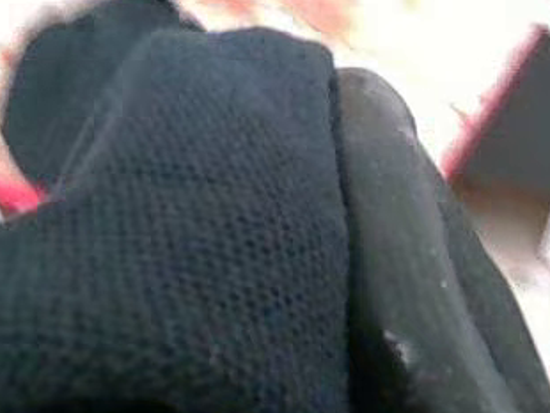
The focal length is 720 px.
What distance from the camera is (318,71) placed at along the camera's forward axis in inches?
3.22

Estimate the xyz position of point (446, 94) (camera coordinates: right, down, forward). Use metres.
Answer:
(0.134, -0.088, 0.561)

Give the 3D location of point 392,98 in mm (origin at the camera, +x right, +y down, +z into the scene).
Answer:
(15, -13, 89)

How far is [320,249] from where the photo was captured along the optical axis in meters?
0.06

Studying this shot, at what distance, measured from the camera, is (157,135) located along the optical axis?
6.3 cm

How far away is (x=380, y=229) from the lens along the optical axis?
6.6 centimetres

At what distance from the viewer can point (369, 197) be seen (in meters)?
0.07

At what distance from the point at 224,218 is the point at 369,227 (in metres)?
0.01

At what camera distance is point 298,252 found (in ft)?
0.20

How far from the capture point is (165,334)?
61mm

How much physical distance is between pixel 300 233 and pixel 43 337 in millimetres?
24

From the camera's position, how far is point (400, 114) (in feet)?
0.28

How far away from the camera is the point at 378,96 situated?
0.285 feet

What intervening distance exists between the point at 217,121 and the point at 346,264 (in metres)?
0.02

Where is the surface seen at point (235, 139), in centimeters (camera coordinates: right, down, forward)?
(-0.4, -0.6, 6.4)
